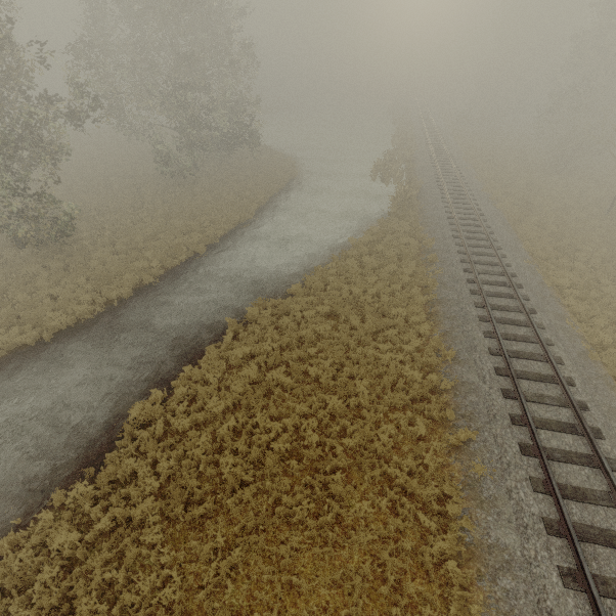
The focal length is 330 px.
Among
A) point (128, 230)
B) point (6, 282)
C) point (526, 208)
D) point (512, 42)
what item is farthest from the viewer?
point (512, 42)

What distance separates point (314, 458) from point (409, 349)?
19.2ft

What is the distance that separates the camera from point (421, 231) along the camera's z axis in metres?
21.6

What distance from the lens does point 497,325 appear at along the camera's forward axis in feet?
44.7

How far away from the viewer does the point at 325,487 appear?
9.18 metres

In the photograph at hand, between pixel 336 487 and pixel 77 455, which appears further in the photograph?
pixel 77 455

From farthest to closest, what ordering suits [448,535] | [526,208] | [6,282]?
[526,208], [6,282], [448,535]

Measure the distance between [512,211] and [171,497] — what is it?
1062 inches

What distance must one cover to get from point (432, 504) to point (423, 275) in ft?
37.4

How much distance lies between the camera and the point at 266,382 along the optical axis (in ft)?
38.1

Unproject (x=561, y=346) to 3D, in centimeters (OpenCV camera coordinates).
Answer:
(975, 149, 1275)

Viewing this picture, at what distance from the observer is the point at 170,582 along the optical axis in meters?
7.46

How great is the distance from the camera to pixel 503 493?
8.57 m

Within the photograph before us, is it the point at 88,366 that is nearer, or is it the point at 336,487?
the point at 336,487

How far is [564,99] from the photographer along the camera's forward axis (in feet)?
106

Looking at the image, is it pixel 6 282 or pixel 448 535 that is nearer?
pixel 448 535

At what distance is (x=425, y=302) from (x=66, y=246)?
67.8ft

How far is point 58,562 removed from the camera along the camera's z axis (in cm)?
749

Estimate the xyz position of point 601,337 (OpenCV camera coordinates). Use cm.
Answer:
(1175, 118, 1329)

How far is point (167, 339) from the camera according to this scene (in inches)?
554

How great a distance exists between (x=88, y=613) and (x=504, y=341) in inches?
582
